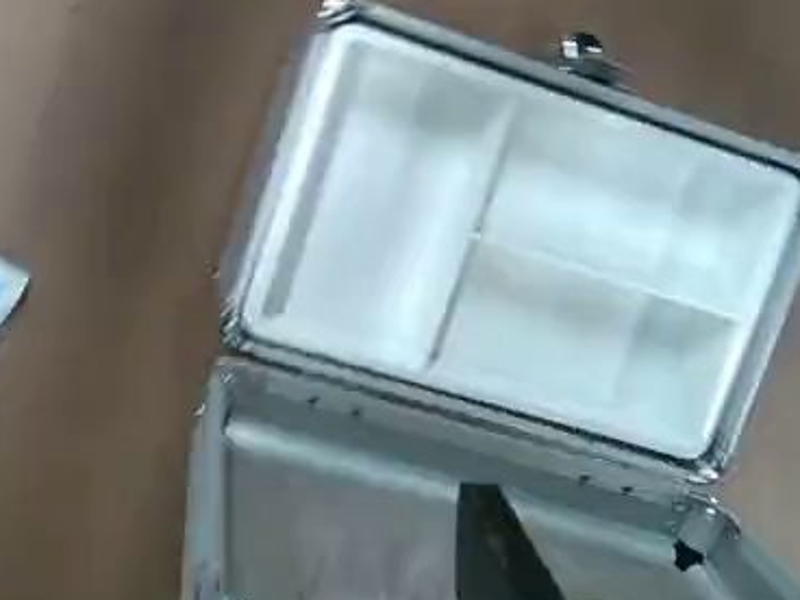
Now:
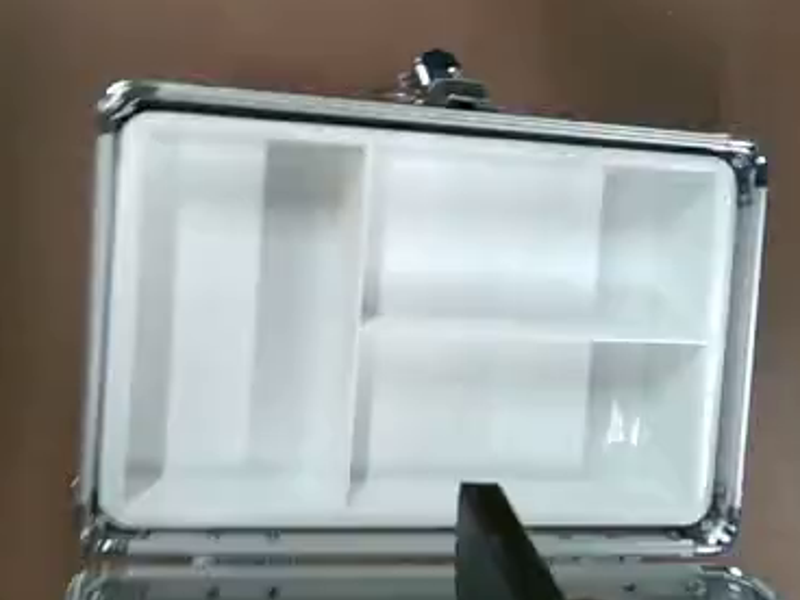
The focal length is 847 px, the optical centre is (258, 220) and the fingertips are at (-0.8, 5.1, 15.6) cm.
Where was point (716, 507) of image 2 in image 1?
[712, 450]
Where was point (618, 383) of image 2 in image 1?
[659, 334]
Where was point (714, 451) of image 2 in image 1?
[723, 404]
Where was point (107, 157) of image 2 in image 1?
[315, 52]
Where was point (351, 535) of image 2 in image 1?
[421, 390]
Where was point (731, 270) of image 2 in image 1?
[777, 266]
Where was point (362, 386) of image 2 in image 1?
[457, 285]
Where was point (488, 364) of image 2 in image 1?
[558, 293]
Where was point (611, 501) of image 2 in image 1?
[627, 422]
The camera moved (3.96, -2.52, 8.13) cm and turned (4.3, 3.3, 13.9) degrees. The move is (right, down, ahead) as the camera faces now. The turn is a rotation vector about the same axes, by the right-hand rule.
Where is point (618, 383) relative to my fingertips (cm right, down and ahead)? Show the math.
In image 1: (659, 334)
Lens distortion: small
Corrected for the turn = (659, 334) rotated by (-4.3, -3.3, -13.9) degrees = (627, 302)
Shift in y = 302 - 383 = -81 px
Pixels from centre = 302 - 220 = 82 px
Depth = (focal length × move down - pixels from centre × move ahead) / shift = (847 × (-2.52) - 82 × 8.13) / (-81) = (-2134.44 - 666.66) / (-81) = -2801.1 / (-81) = 34.6 cm
Right of the camera = (x - centre x) × depth / focal length = (618 - 258) × 34.6 / 847 = 14.7 cm
Down from the camera = (y - centre y) × depth / focal length = (383 - 220) × 34.6 / 847 = 6.7 cm
From the fingertips = (right, down, depth) - fingertips = (14.7, 6.7, 34.6) - (-0.8, 5.1, 15.6) = (15.5, 1.6, 19.0) cm
Would closing now pinch that exact spot? no
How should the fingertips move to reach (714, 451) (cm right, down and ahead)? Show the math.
In image 1: (723, 404)
Lens distortion: small
Corrected for the turn = (723, 404) rotated by (-4.3, -3.3, -13.9) degrees = (705, 354)
Shift in y = 354 - 451 = -97 px
Pixels from centre = 354 - 220 = 134 px
Depth = (focal length × move down - pixels from centre × move ahead) / shift = (847 × (-2.52) - 134 × 8.13) / (-97) = (-2134.44 - 1089.42) / (-97) = -3223.86 / (-97) = 33.2 cm
Right of the camera ≈ 18.1 cm
Down from the camera ≈ 9.1 cm
From the fingertips = (right, down, depth) - fingertips = (18.1, 9.1, 33.2) - (-0.8, 5.1, 15.6) = (18.9, 4.0, 17.6) cm
Would closing now pinch that exact spot? no
